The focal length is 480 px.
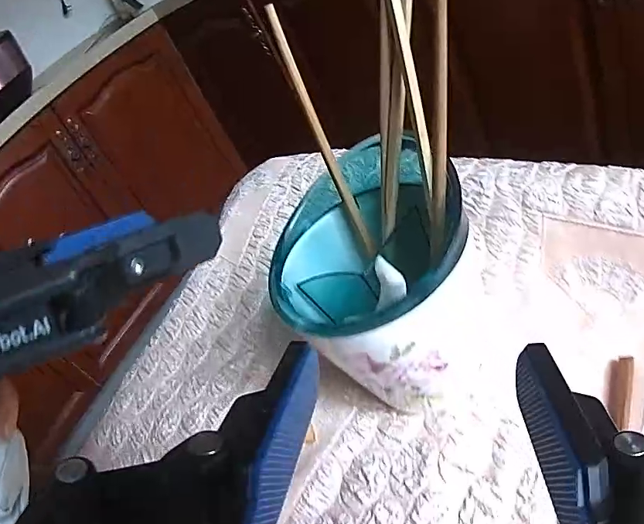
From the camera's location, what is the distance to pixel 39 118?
41.39 inches

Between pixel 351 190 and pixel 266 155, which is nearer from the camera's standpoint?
pixel 351 190

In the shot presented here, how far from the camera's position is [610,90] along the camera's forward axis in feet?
2.353

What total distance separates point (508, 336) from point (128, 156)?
4.054 ft

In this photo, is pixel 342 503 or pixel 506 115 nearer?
pixel 342 503

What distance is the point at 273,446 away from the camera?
0.318ft

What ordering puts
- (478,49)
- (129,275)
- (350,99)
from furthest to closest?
(350,99)
(478,49)
(129,275)

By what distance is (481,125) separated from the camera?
96.2 centimetres

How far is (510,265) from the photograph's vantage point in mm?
329

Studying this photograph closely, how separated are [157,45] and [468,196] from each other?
1.243 m

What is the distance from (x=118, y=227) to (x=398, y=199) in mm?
166

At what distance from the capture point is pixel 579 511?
0.226 ft

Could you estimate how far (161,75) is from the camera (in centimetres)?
129.6

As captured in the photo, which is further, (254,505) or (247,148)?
(247,148)

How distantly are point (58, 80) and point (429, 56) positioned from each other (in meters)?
0.955

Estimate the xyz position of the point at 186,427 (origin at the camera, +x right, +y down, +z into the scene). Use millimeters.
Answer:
(-121, 143, 386)

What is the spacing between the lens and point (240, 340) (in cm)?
43.6

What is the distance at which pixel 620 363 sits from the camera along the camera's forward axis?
24.5 centimetres

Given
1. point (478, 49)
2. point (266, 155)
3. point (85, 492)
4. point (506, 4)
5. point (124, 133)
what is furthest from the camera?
point (266, 155)

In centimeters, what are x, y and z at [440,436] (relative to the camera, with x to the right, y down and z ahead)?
(7.2, 11.2, 28.3)

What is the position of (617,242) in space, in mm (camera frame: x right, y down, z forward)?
(196, -11, 275)

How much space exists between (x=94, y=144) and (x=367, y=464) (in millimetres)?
1200

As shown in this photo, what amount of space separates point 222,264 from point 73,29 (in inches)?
62.90
